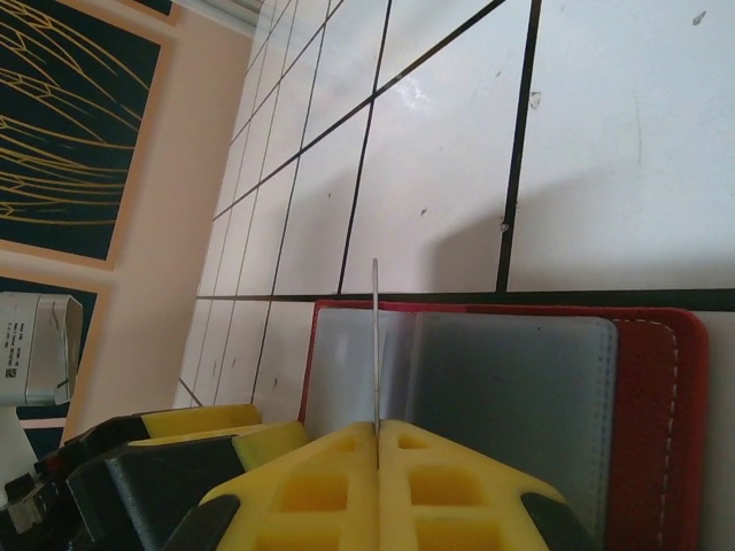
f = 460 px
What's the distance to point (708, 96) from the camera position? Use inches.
Around 3.3 in
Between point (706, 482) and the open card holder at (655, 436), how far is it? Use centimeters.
Around 0.9 cm
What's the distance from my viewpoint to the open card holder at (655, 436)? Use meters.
Around 0.076 m
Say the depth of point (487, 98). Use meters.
Around 0.143 m
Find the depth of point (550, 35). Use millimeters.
Around 125 mm
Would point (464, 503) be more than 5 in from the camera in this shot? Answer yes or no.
No
